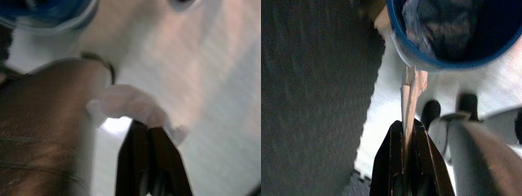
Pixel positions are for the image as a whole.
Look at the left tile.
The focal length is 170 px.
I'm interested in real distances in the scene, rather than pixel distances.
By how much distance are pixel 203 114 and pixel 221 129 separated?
93mm

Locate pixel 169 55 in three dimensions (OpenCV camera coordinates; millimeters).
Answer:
(122, -124, 517)

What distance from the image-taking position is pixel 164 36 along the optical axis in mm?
504

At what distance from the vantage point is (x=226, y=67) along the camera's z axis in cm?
53.5

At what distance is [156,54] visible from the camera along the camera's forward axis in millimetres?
516

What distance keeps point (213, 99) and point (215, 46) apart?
173 millimetres

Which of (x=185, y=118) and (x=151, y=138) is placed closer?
(x=151, y=138)

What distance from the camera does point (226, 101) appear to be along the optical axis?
0.56 m

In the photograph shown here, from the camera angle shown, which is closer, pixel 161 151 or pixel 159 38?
pixel 161 151

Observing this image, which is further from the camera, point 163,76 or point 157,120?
point 163,76

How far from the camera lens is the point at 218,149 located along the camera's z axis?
598 mm

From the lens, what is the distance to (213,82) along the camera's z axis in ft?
1.79

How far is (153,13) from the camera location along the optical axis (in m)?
0.50

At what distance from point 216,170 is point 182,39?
0.49m

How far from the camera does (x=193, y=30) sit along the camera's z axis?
50.4 cm

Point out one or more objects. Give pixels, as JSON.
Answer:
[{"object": "crumpled white tissue", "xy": [126, 104]}]

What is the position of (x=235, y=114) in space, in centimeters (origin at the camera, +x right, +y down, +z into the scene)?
(36.2, 6.5, 57.3)

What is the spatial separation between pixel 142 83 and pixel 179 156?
1.520 feet
